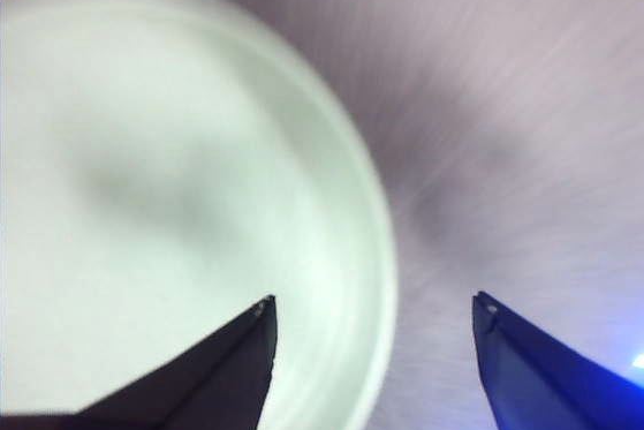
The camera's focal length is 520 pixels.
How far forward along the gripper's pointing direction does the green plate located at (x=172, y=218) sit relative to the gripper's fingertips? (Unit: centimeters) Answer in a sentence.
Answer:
The fingertips would draw even with the green plate located at (x=172, y=218) after a forward move of 6.6 centimeters.
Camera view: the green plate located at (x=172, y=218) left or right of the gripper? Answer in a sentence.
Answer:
For alignment with the green plate located at (x=172, y=218), the direction of travel is left.
